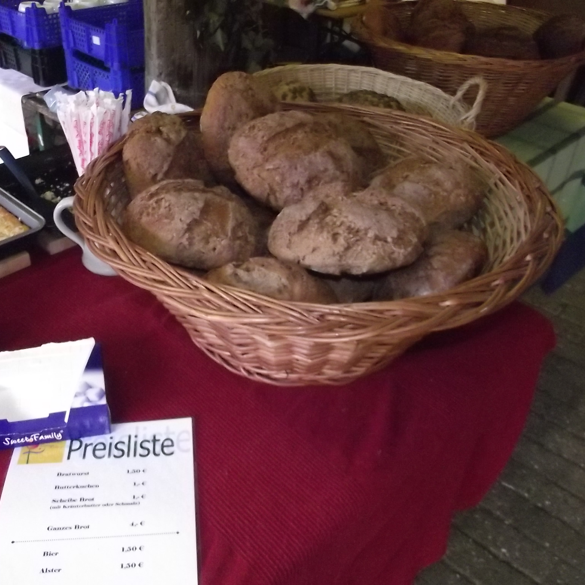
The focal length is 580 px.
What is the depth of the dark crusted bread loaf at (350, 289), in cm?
68.6
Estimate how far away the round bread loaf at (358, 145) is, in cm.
87.4
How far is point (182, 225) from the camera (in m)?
0.671
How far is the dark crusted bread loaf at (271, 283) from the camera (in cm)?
60.6
